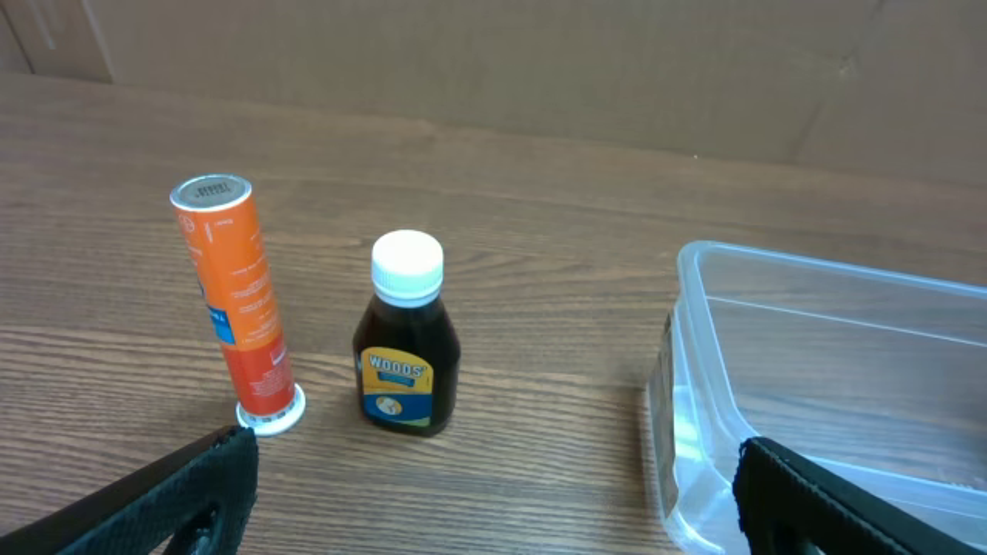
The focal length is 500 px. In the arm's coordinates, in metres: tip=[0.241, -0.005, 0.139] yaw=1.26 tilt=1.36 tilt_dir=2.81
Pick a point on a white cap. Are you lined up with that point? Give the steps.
White cap: at (406, 272)
Spot straight below the gripper: below the image
Error right in the image ≈ -0.031 m
Error up in the image ≈ 0.106 m
Image right, in the arm's axes = (cos(yaw), sin(yaw)) = (cos(1.26), sin(1.26)) = (0.306, 0.952)
Image up, in the arm's axes = (-sin(yaw), cos(yaw)) = (-0.952, 0.306)
Move = error right × image right + error up × image up = -0.031 × (0.306, 0.952) + 0.106 × (-0.952, 0.306) = (-0.110, 0.003) m
Target = tip + move = (0.241, -0.005) + (-0.110, 0.003) = (0.131, -0.002) m
Length of the move = √((-0.110)² + 0.003²) = 0.110 m
Lined up (within 0.02 m)? 0.110 ≥ 0.02, so no
